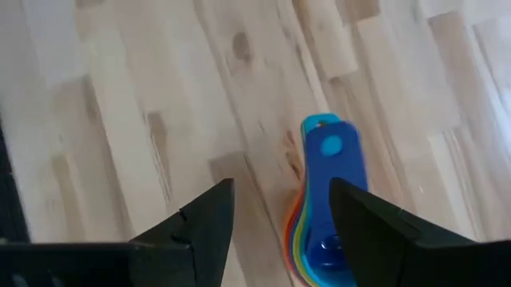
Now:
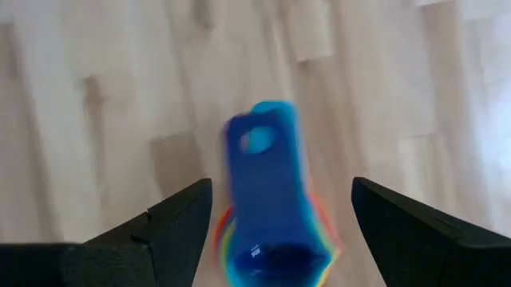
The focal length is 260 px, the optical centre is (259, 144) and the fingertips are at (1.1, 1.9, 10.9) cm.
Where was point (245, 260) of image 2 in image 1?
[316, 252]
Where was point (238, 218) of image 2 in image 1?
[311, 214]
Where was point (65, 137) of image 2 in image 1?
[137, 165]
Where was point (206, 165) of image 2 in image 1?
[259, 176]
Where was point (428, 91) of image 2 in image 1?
[446, 90]
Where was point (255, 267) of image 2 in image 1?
[325, 259]
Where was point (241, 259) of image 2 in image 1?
[313, 252]
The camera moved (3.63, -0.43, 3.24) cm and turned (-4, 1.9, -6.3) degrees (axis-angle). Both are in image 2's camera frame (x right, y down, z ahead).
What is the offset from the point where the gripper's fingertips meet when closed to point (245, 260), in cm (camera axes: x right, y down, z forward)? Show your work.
Same point in image 1: (316, 252)
Lens distortion: small
With the camera's turn undone = (316, 252) rotated by (4, -1.9, 6.3) degrees = (295, 236)
Shift in x = 295 − 245 = 50 px
Pixels from centre = 295 − 259 = 36 px
Depth = (focal length × move right − pixels from centre × move ahead) / shift = (260 × 3.63 − 36 × 3.24) / 50 = (943.8 − 116.64) / 50 = 827.16 / 50 = 16.5 cm
Right of the camera = (x − centre x) × depth / focal length = (245 − 259) × 16.5 / 260 = -0.9 cm
Down from the camera = (y − centre y) × depth / focal length = (260 − 144) × 16.5 / 260 = 7.4 cm
From the fingertips = (right, down, depth) − fingertips = (-0.9, 7.4, 16.5) − (1.1, 1.9, 10.9) = (-2.0, 5.5, 5.6) cm
Between the fingers? no
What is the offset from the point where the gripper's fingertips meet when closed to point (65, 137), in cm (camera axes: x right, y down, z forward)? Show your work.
Same point in image 1: (137, 165)
Lens distortion: small
With the camera's turn undone = (137, 165) rotated by (4, -1.9, 6.3) degrees = (126, 133)
Shift in x = 126 − 65 = 61 px
Pixels from centre = 126 − 259 = -133 px
Depth = (focal length × move right − pixels from centre × move ahead) / shift = (260 × 3.63 − (-133) × 3.24) / 61 = (943.8 − (-430.92)) / 61 = 1374.72 / 61 = 22.5 cm
Right of the camera ≈ -17.0 cm
Down from the camera ≈ -0.6 cm
From the fingertips = (right, down, depth) − fingertips = (-17.0, -0.6, 22.5) − (1.1, 1.9, 10.9) = (-18.1, -2.5, 11.6) cm
Between the fingers? no
